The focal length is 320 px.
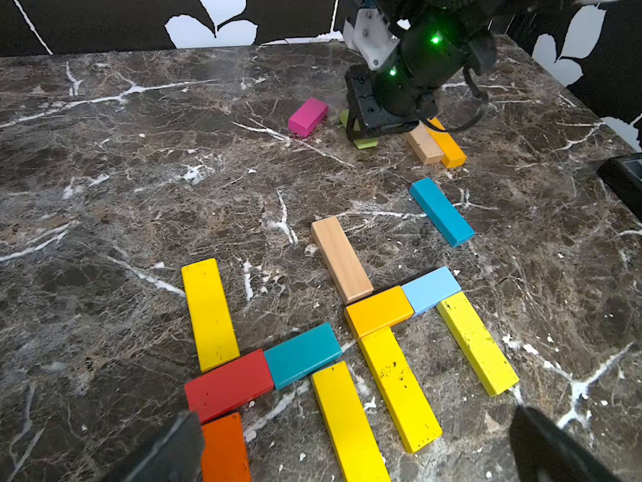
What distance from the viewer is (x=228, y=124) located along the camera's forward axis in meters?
0.427

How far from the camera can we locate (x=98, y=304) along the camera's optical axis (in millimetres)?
291

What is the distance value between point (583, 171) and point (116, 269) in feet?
2.058

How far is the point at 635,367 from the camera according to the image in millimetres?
302

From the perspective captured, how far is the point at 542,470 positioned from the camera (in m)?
0.076

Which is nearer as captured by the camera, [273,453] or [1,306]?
[273,453]

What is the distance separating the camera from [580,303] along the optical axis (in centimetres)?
33.6

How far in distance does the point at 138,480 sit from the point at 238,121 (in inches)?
16.28

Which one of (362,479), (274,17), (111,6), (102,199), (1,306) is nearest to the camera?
(362,479)

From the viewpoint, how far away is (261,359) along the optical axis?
26.1cm

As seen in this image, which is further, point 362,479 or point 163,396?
point 163,396

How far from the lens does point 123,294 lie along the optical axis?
29.7cm

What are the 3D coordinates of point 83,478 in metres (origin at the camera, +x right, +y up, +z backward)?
(-0.156, -0.148, -0.229)

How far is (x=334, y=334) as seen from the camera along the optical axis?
0.277 meters

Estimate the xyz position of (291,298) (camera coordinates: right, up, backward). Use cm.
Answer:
(-2.7, -5.1, -30.9)

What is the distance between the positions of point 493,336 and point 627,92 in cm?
60.3

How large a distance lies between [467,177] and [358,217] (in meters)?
0.178

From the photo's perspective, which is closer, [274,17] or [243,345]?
[243,345]

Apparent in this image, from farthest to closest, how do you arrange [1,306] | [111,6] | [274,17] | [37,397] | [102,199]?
1. [274,17]
2. [111,6]
3. [102,199]
4. [1,306]
5. [37,397]

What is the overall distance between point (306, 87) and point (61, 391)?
0.433 meters

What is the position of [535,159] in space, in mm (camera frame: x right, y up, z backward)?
(332, 118, -464)

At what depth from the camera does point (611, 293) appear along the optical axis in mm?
348

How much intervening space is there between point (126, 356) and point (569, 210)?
0.534 m
